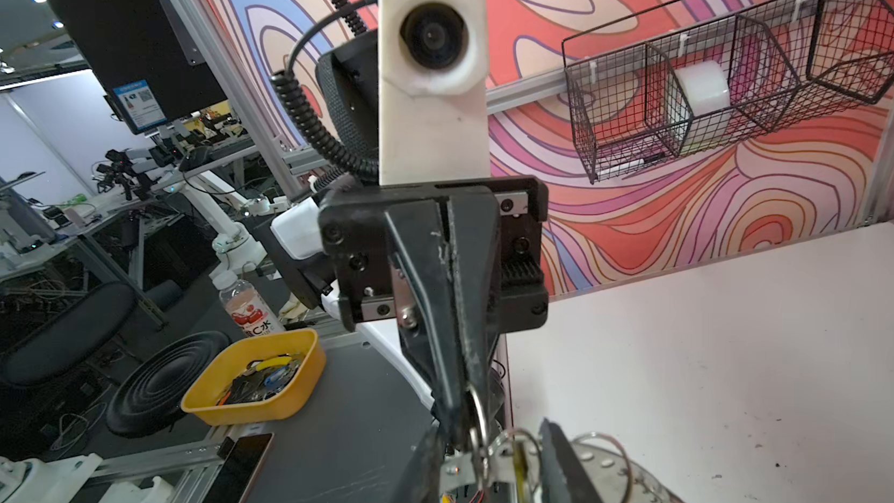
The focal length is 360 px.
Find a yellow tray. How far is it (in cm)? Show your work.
Location: (297, 341)
Endpoints: (187, 390), (322, 369)
Size in pixels = sqrt((322 - 187)**2 + (390 - 369)**2) = 137 px
True size ~ 26.0 cm
Depth = focal length * true size / size in pixels = 360 * 26.0 / 137 = 68.3 cm
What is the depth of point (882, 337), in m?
0.496
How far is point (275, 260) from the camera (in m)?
0.439
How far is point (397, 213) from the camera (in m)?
0.137
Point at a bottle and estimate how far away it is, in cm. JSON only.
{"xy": [244, 303], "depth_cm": 77.0}
